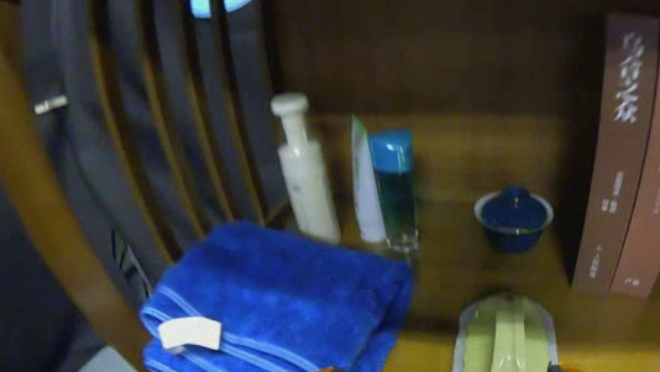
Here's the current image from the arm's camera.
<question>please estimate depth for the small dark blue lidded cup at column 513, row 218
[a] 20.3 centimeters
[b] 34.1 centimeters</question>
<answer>b</answer>
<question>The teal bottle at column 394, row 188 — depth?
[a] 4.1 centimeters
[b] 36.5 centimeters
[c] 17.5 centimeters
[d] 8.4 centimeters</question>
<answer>b</answer>
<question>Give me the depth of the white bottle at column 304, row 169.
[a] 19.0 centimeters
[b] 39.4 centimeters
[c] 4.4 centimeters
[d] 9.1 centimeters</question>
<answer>b</answer>
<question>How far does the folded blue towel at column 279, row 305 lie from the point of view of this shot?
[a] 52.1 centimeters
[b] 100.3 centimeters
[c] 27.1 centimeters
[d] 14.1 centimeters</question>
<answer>c</answer>
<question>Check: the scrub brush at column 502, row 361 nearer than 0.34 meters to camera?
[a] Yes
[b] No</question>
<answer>a</answer>
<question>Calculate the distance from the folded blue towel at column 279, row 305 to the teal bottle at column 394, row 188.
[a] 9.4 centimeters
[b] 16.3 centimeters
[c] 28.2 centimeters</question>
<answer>b</answer>
